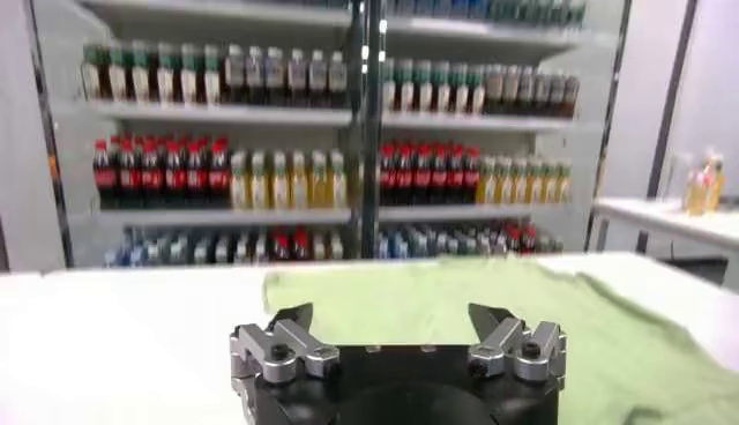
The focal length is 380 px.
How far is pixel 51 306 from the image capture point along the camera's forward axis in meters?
0.540

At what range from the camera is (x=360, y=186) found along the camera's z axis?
1.342 meters

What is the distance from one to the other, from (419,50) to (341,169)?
1.900ft

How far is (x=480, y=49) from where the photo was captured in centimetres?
154.7

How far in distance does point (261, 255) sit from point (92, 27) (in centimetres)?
97.7

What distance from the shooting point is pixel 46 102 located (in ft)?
3.559

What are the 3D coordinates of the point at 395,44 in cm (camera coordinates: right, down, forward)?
(9.8, -66.3, 144.6)

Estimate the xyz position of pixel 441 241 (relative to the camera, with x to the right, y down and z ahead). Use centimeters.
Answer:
(29.2, 9.4, 154.7)

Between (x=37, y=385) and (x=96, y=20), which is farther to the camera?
(x=96, y=20)

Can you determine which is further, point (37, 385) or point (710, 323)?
point (710, 323)

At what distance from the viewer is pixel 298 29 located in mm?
1425

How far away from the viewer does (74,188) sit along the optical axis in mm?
1231

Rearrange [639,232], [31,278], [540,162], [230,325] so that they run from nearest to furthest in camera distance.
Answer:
[230,325] → [31,278] → [540,162] → [639,232]

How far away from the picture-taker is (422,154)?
1.495 m

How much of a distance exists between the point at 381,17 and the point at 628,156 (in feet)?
6.644

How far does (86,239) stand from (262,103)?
2.540 ft

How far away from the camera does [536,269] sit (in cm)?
74.4

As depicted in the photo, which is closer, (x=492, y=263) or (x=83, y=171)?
(x=492, y=263)

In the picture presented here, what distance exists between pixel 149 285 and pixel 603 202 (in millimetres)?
1529

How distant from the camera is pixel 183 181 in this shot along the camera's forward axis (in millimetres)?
1297

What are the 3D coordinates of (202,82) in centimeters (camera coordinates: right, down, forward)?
(-56.1, -45.7, 127.2)

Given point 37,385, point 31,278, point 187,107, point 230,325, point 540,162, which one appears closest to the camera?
point 37,385

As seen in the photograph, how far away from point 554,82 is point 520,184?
0.431 metres
